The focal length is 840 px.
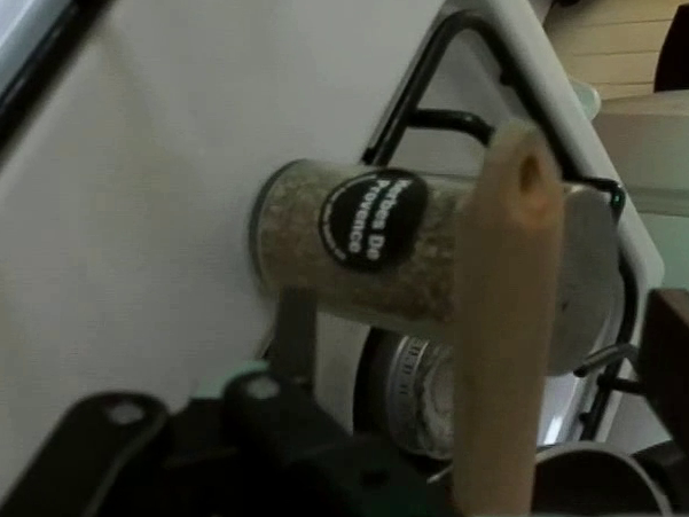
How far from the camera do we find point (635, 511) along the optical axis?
30.9 centimetres

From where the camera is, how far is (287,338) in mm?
139

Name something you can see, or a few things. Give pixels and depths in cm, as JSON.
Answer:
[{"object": "pale wooden handle", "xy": [509, 319], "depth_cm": 14.9}]

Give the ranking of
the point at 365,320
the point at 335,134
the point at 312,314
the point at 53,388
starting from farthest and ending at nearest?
the point at 335,134 → the point at 365,320 → the point at 53,388 → the point at 312,314

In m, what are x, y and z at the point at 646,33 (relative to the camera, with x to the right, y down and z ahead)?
(0.585, -0.438, 1.645)

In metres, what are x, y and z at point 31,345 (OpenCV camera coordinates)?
(-0.072, 0.020, 0.191)

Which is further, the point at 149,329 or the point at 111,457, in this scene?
the point at 149,329

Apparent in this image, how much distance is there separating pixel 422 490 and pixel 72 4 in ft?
0.481

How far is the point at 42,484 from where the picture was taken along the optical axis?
9.9cm

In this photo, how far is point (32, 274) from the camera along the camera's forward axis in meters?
0.189

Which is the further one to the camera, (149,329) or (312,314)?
(149,329)

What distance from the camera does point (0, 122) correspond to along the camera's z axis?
0.180 meters

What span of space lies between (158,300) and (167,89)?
54mm

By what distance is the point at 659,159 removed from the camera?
1.995 feet

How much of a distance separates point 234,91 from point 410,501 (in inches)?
6.16

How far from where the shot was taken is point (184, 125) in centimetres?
21.5

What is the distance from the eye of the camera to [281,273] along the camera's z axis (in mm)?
230

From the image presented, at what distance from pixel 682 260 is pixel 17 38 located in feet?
1.589
